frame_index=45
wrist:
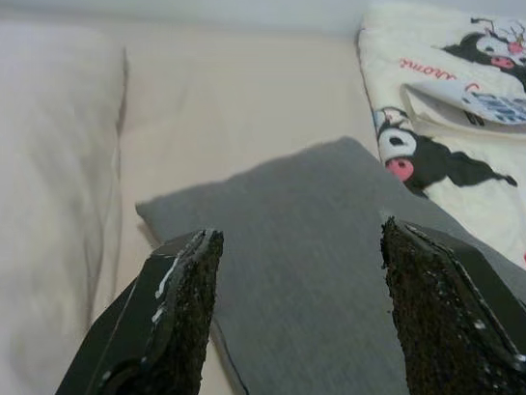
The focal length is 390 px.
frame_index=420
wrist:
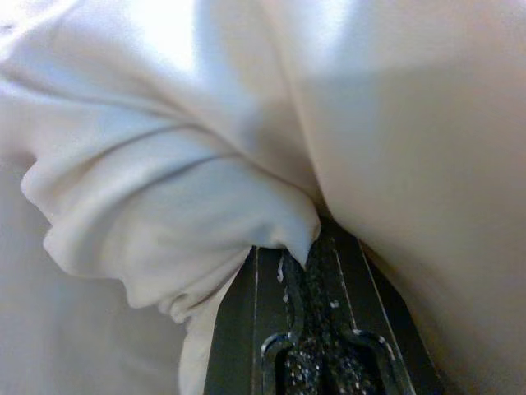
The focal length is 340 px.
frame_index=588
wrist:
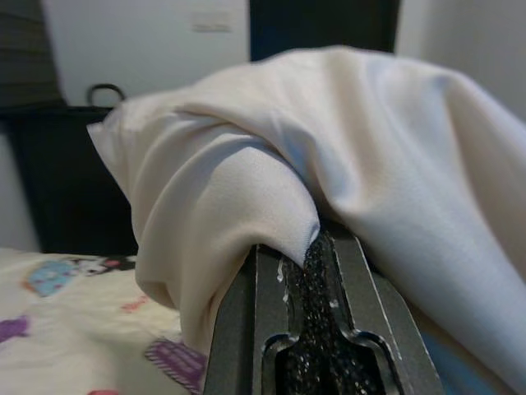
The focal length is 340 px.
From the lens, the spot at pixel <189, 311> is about 10.1cm away.
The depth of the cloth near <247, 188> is 8.4cm.
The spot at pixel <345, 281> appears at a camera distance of 6.7cm.
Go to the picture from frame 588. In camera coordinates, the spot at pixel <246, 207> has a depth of 8.2cm.
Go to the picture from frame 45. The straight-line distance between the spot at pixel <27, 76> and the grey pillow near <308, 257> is 37.8cm.
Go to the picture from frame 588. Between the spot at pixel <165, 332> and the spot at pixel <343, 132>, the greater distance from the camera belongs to the spot at pixel <165, 332>.
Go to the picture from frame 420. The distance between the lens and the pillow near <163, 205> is 7.7cm.
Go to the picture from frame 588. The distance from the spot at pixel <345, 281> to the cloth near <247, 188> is 3.3cm.
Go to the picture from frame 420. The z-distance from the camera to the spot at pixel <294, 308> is 6.1cm.
